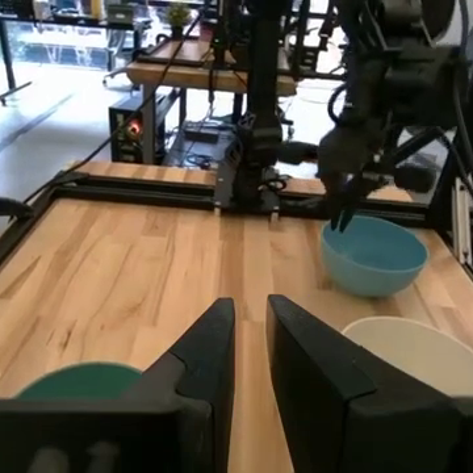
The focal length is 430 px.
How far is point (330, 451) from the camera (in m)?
0.066
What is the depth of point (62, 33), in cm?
414.6
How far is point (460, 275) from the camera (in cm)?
68.3
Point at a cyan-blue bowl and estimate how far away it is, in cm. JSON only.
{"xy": [376, 255], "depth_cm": 67.3}
